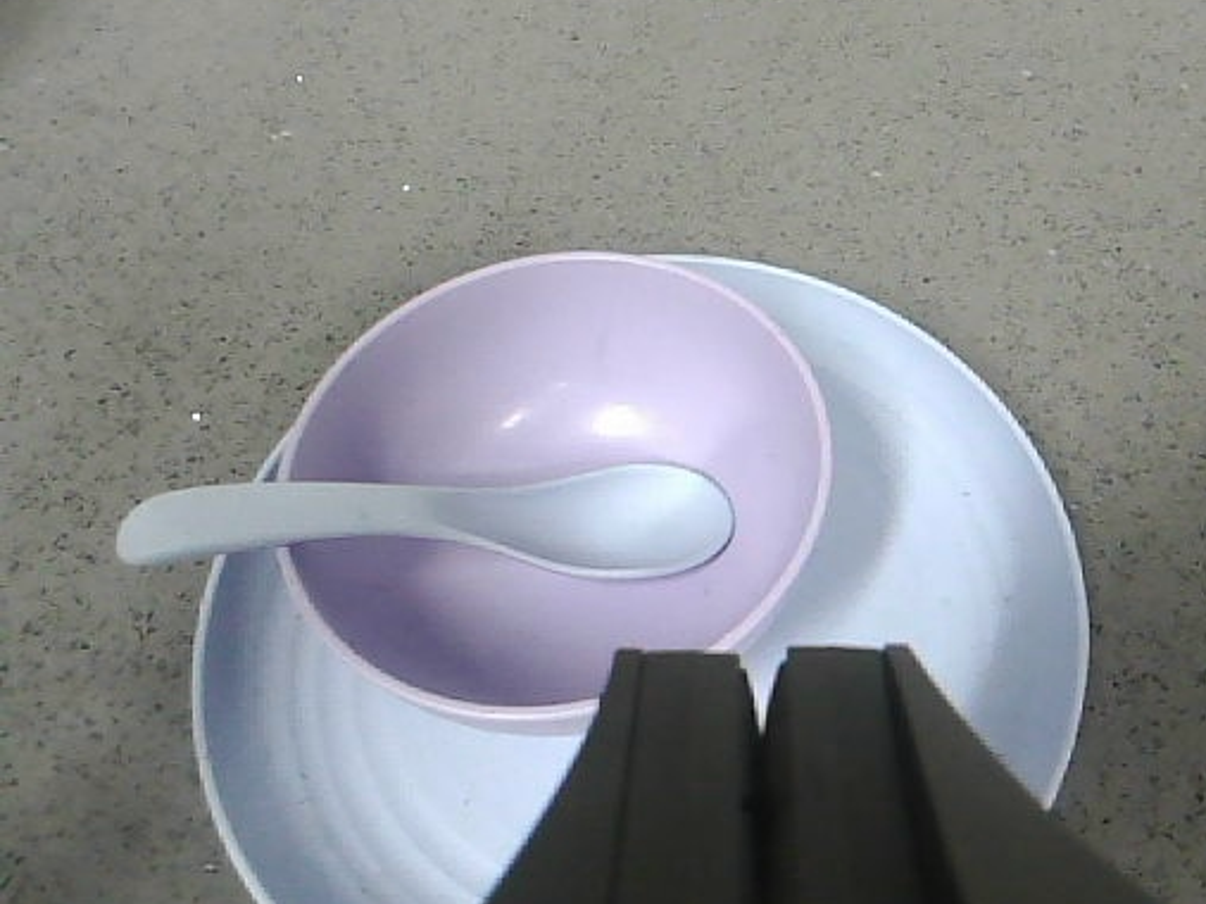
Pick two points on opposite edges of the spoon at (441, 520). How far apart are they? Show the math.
Physical size ≈ 15.1 cm
Edge pixels: (122, 520), (733, 520)
Size in the image = 733 - 122 = 611 px
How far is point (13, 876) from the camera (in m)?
0.292
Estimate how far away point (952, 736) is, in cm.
9.6
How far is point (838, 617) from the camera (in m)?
0.323
